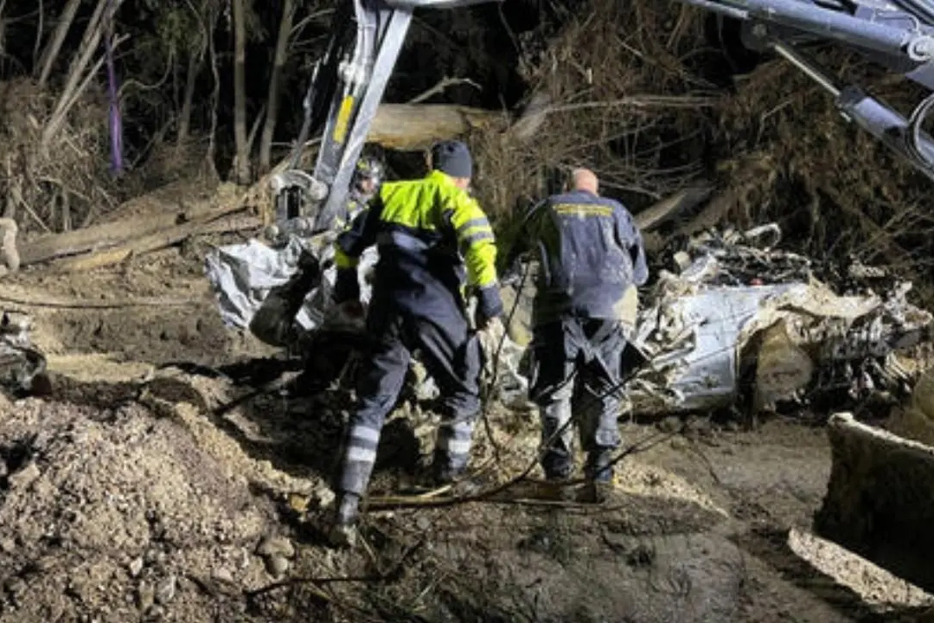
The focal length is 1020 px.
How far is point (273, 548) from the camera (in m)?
3.752
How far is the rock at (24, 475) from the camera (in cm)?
364.6
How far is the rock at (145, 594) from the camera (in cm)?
325.4
